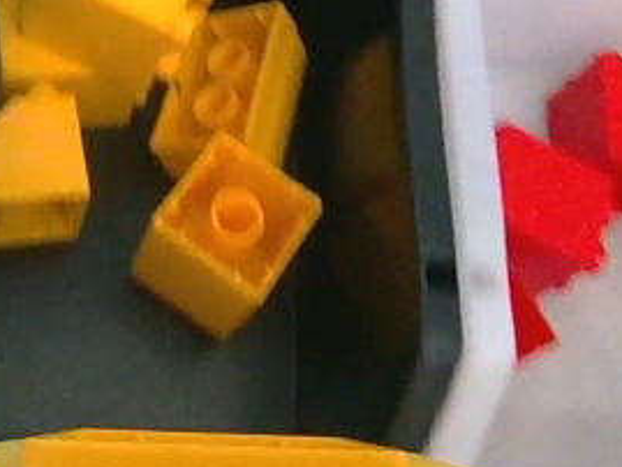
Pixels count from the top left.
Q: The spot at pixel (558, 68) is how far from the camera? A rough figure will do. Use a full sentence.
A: The z-distance from the camera to the spot at pixel (558, 68) is 12 in.
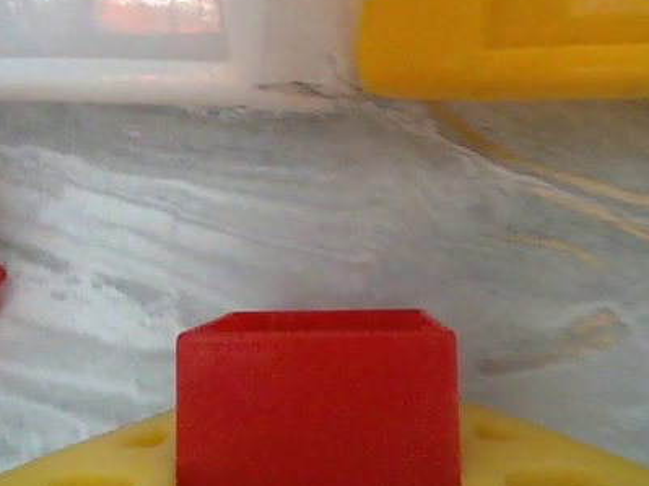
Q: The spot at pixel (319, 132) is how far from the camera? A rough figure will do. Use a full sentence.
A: The z-distance from the camera to the spot at pixel (319, 132) is 4 in.
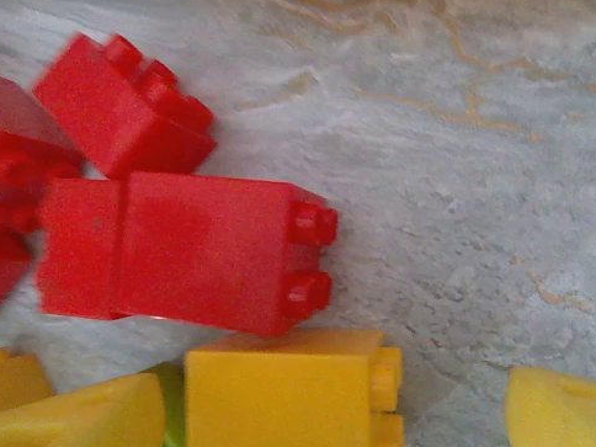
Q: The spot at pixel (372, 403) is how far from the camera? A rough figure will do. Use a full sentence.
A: The z-distance from the camera to the spot at pixel (372, 403) is 4 in.
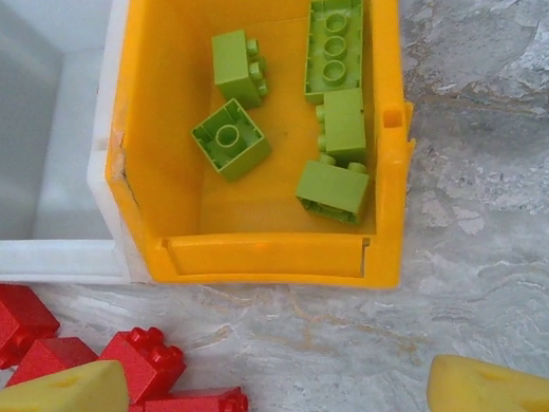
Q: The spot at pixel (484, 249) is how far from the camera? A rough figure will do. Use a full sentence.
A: The z-distance from the camera to the spot at pixel (484, 249) is 8 in.
